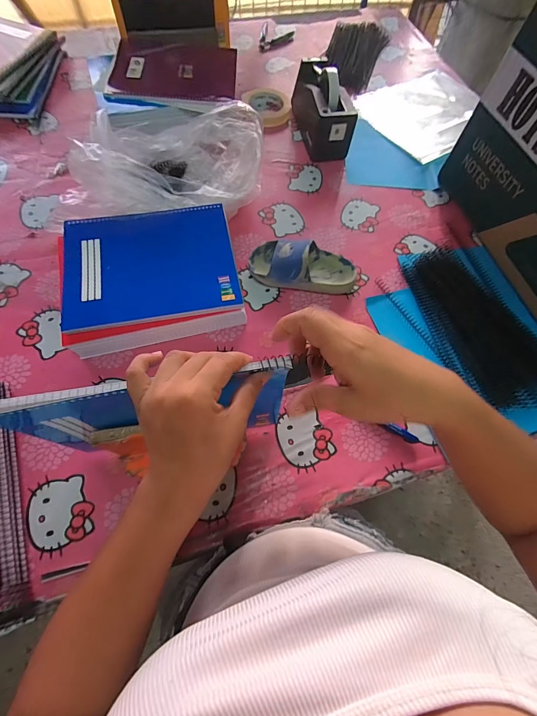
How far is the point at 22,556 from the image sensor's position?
37.7cm

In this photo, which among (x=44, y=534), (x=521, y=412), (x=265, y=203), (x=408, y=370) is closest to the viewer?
(x=408, y=370)

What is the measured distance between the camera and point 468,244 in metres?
0.633

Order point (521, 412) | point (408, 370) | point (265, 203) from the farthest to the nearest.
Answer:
point (265, 203), point (521, 412), point (408, 370)

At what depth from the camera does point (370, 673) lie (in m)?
0.150

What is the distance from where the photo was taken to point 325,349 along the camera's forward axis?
0.242 metres

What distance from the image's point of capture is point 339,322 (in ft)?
0.814

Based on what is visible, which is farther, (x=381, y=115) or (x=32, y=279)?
(x=381, y=115)

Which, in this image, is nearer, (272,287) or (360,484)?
(360,484)

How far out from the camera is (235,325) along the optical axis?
0.522 m

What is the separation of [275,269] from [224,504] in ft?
1.165

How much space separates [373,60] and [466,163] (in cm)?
49.9

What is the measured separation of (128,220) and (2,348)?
272 mm

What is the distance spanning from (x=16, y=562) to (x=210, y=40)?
3.498 ft

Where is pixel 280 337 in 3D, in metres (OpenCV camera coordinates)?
(0.010, -0.017, 0.274)

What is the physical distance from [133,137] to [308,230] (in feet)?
1.113

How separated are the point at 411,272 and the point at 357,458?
13.45 inches

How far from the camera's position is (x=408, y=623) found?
6.52 inches

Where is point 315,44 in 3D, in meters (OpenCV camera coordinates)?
(0.125, -0.830, 0.881)

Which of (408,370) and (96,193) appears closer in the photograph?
(408,370)

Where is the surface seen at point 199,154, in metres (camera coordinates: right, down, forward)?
(-0.132, -0.388, 0.635)

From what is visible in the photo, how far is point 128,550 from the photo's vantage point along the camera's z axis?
238mm

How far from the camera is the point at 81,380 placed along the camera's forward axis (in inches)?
19.14
